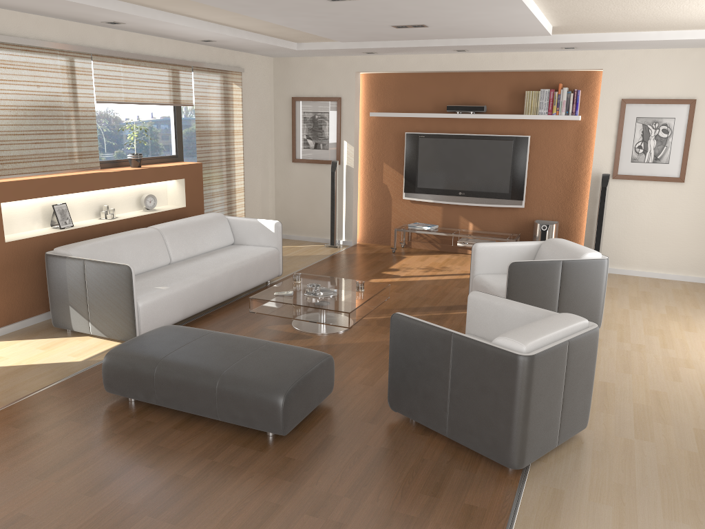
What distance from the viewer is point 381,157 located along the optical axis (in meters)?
8.32

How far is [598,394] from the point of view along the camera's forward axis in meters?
4.03

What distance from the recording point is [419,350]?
3.40m

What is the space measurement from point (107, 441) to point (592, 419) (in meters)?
2.81

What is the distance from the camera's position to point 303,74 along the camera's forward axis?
27.0 feet

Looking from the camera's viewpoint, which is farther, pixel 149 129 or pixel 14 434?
pixel 149 129

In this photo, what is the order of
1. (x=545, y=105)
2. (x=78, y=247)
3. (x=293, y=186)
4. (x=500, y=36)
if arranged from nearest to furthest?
(x=78, y=247) < (x=500, y=36) < (x=545, y=105) < (x=293, y=186)

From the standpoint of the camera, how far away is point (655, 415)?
12.3 ft

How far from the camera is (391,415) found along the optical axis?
12.1 feet

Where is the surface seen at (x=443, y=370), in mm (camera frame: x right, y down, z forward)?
(488, 570, 3293)

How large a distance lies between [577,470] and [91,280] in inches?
143

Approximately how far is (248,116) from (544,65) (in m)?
3.72

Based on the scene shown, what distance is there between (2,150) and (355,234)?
4.70 meters

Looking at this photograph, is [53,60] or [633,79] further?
[633,79]

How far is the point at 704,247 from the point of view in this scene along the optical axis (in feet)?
22.3

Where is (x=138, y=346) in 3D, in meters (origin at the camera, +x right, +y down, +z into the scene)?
(-1.32, 0.51, 3.78)

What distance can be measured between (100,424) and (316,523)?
5.09 ft

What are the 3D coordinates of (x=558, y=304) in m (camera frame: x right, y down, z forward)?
(1.68, 0.33, 4.99)

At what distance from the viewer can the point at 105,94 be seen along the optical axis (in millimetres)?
5718

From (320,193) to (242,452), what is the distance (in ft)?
18.5

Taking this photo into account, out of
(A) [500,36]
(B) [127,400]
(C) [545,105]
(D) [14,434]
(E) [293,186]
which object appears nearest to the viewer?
(D) [14,434]

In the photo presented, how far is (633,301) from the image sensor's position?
241 inches

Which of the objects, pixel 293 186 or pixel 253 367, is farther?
pixel 293 186
